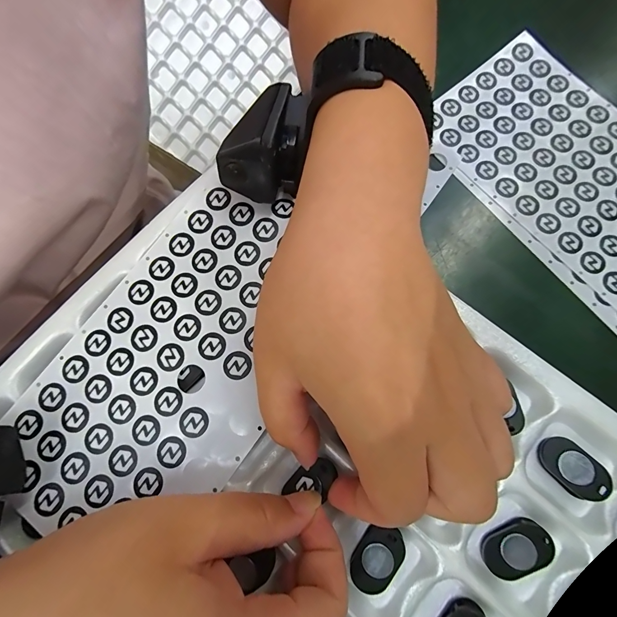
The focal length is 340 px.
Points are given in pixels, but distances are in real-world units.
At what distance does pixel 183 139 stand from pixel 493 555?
0.79 meters

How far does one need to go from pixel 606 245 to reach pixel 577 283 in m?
0.03

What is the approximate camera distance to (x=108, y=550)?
99 mm

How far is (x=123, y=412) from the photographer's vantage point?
6.45 inches

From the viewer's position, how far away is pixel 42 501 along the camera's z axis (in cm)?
15.4

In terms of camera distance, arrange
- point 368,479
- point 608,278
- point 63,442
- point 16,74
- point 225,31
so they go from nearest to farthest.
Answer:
point 368,479, point 16,74, point 63,442, point 608,278, point 225,31

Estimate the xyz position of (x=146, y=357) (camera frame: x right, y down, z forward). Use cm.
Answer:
(-8.3, 2.5, 17.1)

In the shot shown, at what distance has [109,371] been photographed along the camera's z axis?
0.554 feet

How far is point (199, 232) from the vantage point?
0.617ft

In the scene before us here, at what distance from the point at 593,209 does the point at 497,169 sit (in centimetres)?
6.1

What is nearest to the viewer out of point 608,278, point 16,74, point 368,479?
point 368,479

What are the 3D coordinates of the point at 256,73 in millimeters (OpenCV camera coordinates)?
(-106, -472, 697)

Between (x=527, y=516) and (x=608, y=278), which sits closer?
(x=527, y=516)

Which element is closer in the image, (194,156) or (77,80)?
(77,80)

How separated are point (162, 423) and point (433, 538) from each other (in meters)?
0.13

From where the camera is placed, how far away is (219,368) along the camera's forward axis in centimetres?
16.8

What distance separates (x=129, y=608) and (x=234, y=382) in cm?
8.9

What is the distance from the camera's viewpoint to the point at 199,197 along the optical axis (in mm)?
193

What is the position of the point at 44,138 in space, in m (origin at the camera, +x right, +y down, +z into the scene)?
(-0.119, -0.076, 0.153)

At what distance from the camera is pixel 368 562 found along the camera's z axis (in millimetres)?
147

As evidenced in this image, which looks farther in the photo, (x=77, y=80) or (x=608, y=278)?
(x=608, y=278)

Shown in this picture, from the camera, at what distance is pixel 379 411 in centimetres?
10.2

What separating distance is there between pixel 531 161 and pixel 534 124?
0.03m
